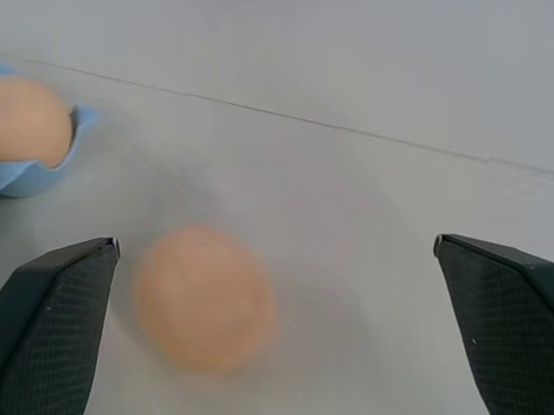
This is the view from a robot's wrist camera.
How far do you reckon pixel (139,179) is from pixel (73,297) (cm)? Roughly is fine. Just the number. 14
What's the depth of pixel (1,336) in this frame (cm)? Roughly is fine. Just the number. 6
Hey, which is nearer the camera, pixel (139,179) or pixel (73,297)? pixel (73,297)
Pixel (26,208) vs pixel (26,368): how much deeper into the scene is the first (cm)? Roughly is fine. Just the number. 14
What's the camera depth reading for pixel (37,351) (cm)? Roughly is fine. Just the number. 6
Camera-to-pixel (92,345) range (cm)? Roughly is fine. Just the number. 8
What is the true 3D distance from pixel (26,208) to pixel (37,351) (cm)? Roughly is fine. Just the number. 15
